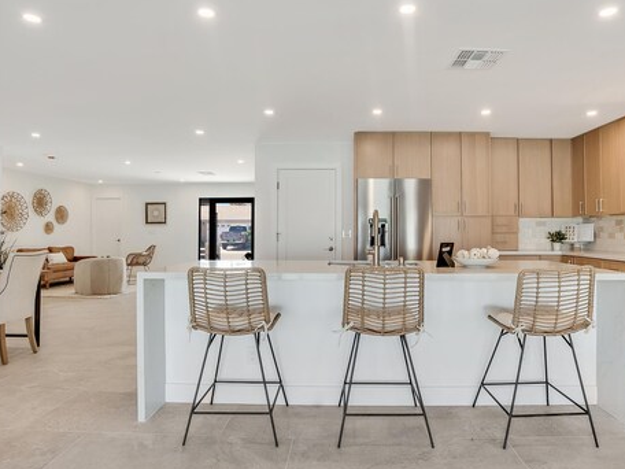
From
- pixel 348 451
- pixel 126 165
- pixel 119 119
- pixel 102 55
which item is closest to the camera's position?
pixel 348 451

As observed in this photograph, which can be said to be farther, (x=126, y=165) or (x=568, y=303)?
(x=126, y=165)

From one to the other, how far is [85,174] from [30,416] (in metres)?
8.17

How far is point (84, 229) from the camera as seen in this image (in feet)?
37.6

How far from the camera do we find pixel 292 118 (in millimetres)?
4848

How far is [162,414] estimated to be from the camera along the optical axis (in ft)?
8.86

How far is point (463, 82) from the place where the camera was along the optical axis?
357 cm

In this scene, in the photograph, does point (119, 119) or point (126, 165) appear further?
point (126, 165)

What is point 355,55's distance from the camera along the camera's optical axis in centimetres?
310

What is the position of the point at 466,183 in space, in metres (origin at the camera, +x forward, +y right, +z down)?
(5.24, 1.96, -0.65)

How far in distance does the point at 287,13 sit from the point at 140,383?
239cm

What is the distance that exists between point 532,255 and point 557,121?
5.36ft

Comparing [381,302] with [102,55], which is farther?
[102,55]

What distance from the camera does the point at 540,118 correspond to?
4.58m

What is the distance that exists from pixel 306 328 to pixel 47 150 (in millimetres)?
6134

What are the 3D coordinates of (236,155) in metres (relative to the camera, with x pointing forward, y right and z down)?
(7.25, -1.26, -1.33)

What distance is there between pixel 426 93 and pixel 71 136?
4.80m

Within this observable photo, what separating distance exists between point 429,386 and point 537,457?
761 millimetres

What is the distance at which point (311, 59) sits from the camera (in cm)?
321

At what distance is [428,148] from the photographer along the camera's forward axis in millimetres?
5281

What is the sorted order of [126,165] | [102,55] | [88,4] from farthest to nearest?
[126,165] → [102,55] → [88,4]

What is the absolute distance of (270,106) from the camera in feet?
14.5

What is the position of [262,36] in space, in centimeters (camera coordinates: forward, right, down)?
(288, -33, -133)
